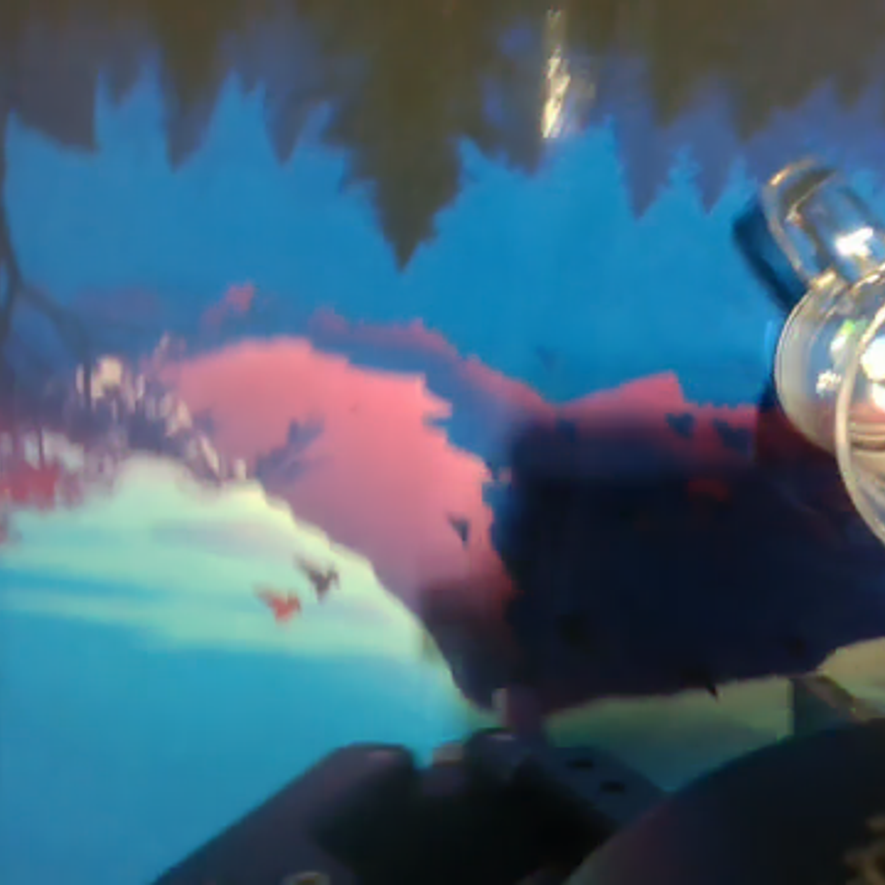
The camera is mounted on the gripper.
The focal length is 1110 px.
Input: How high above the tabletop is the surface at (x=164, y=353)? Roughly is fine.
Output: ~0 cm
